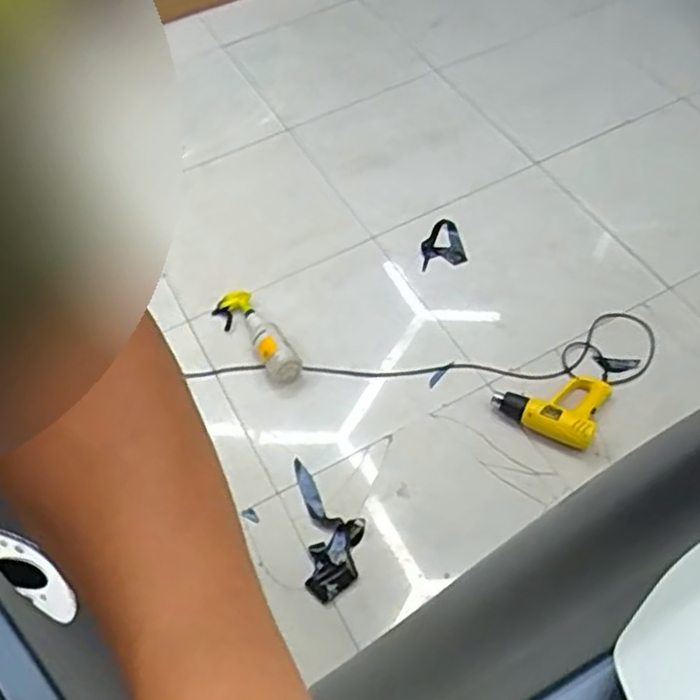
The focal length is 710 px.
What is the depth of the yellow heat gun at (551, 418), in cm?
176.9
